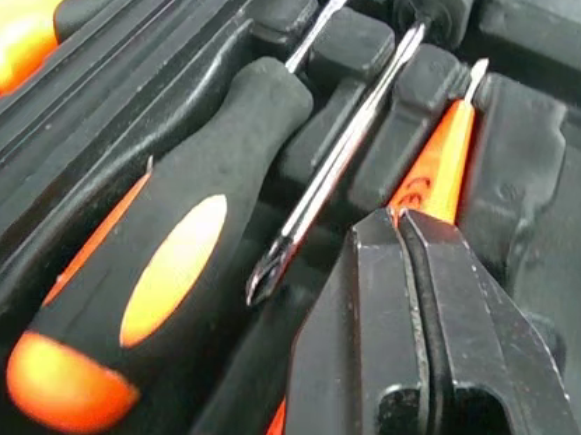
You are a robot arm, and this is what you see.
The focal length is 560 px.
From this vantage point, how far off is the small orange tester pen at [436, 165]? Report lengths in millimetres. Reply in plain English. 114 millimeters.
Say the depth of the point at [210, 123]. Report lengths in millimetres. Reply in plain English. I'd estimate 113 millimeters.
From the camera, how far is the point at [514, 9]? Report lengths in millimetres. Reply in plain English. 144 millimeters from the camera.
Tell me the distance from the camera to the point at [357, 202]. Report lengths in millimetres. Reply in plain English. 114 millimeters, roughly.
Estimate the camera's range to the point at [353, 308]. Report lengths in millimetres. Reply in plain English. Roughly 68 millimeters.
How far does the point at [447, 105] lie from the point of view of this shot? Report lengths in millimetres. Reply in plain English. It's 126 millimeters away.
